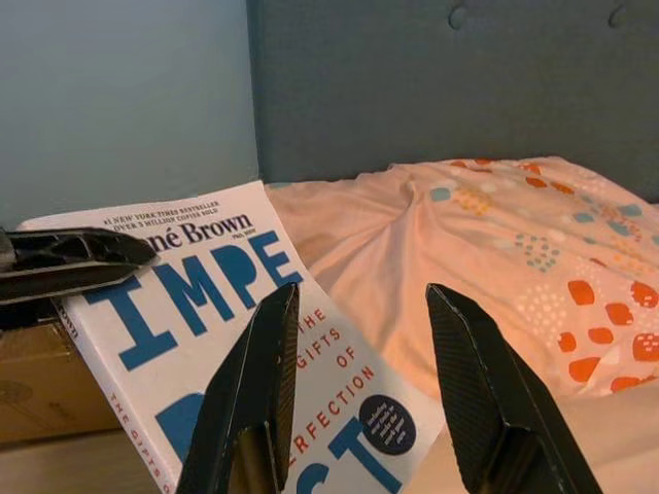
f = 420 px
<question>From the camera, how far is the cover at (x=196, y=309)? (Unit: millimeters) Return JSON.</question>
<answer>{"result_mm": 205}</answer>
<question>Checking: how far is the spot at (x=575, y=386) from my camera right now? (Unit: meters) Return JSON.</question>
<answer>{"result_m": 0.45}</answer>
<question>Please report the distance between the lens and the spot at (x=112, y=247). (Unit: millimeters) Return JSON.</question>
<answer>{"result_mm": 184}</answer>
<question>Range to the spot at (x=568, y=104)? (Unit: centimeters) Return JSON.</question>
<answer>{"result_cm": 61}</answer>
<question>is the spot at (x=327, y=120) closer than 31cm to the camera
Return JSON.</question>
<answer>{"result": false}</answer>
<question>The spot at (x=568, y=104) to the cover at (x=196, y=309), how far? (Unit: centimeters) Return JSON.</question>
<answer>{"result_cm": 62}</answer>
